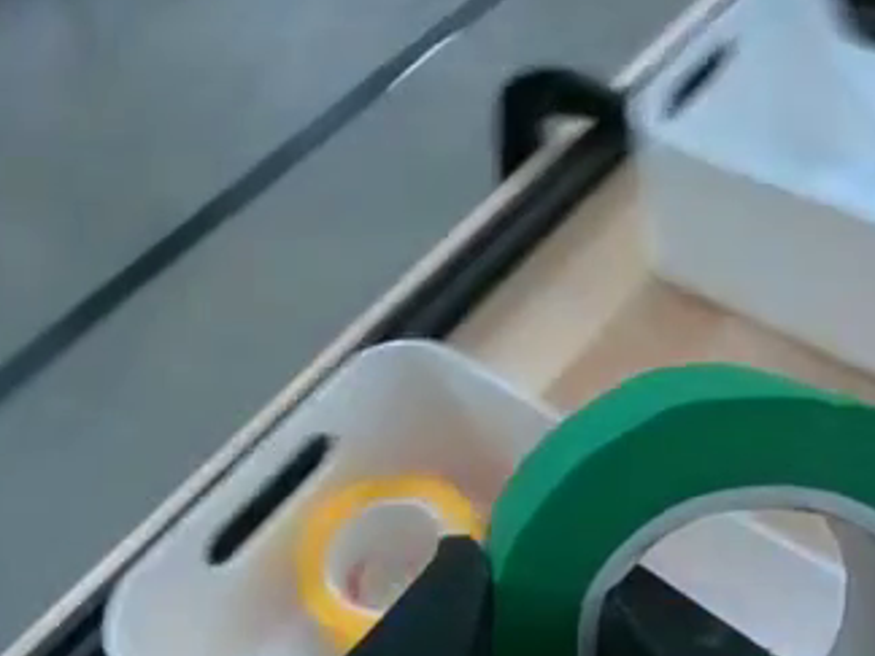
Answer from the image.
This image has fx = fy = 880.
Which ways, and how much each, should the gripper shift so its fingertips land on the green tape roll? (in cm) right by 1.6, then up by 2.4, then back by 1.3
